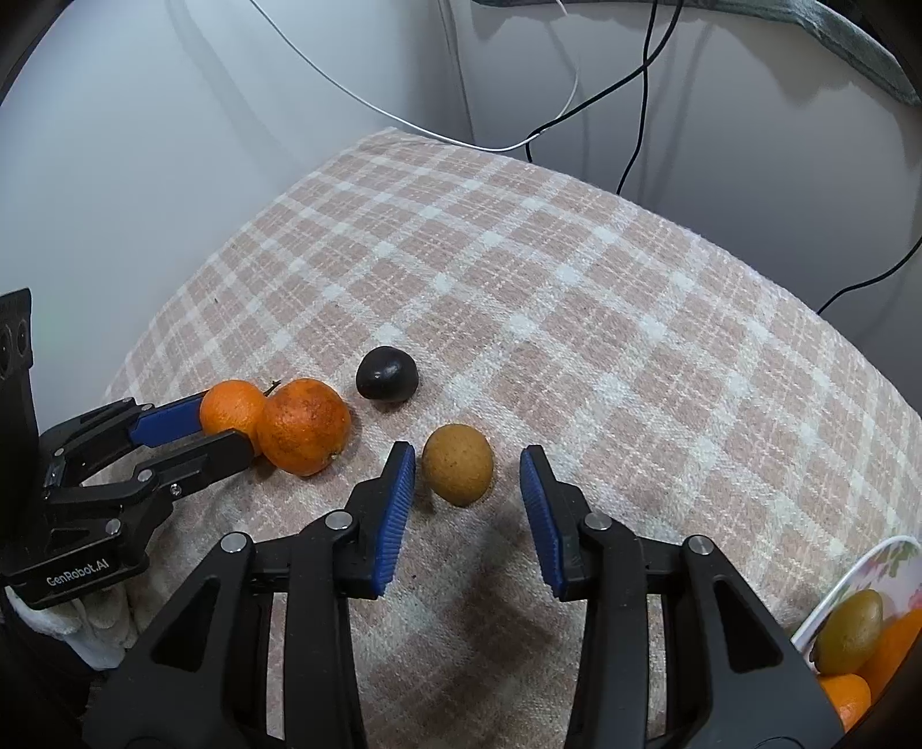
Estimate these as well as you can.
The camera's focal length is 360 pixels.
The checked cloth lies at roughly 0.155m from the camera.
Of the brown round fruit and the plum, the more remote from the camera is the plum.
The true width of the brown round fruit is 0.025m.
